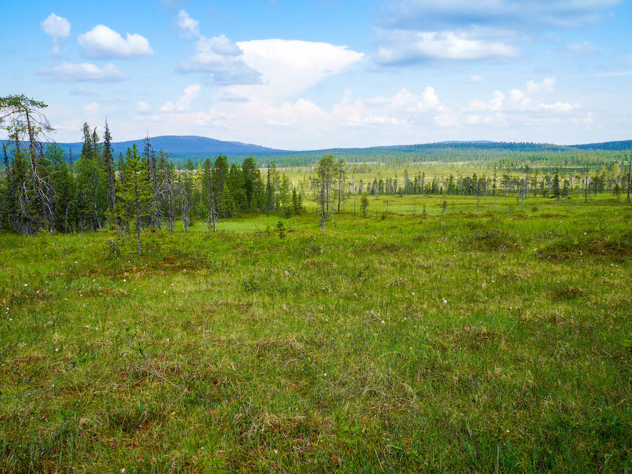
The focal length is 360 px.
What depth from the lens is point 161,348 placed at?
7.28 meters

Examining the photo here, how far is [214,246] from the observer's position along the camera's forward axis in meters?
20.3

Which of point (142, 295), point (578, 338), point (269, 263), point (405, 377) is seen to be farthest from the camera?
point (269, 263)

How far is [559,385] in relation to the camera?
17.6ft

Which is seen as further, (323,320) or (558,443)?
(323,320)

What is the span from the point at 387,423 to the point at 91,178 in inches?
2770

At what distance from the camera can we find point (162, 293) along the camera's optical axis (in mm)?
11538

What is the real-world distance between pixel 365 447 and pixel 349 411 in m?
0.68

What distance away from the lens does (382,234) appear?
2726cm

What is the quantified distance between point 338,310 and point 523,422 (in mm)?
5324

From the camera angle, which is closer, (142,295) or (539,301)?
(539,301)

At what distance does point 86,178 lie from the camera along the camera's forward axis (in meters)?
62.9

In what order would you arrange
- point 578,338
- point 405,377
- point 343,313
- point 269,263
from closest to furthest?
point 405,377 → point 578,338 → point 343,313 → point 269,263

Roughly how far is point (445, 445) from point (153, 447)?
3600mm

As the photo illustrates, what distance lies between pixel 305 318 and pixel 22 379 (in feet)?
17.5

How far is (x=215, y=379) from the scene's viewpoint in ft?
20.2

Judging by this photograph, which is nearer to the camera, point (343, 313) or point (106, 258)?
point (343, 313)

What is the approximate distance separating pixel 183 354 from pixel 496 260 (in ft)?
42.3

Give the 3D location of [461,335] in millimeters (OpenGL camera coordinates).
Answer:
(3067, -2082, -7408)

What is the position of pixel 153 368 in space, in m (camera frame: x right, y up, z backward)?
(-2.71, -2.21, -6.14)

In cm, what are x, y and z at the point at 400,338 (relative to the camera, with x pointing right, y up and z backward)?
(176, -212, -738)

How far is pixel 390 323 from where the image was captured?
830 centimetres

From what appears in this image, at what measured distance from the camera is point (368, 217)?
71.8m
